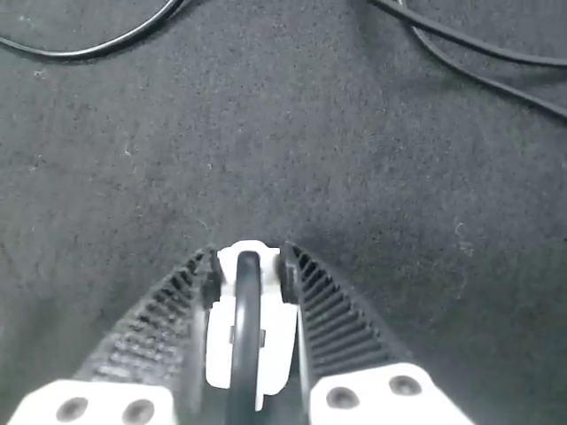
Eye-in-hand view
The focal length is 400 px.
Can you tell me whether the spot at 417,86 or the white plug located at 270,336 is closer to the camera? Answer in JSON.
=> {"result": "white plug located at 270,336"}
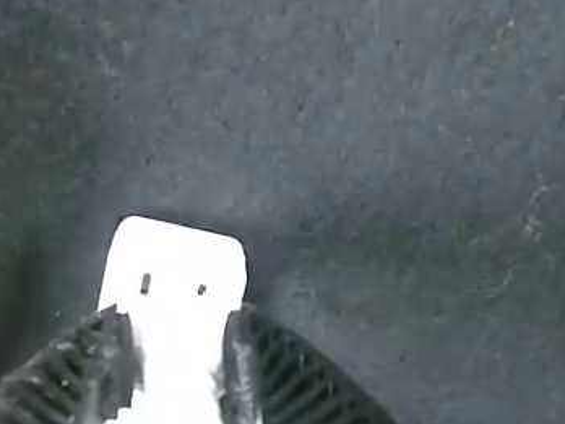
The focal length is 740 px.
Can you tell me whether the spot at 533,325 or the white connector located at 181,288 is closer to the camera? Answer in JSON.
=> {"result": "white connector located at 181,288"}
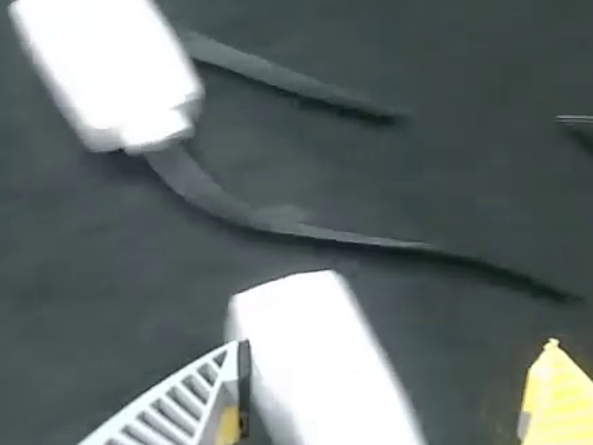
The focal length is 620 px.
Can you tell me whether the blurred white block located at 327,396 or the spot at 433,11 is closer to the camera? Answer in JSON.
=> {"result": "blurred white block located at 327,396"}
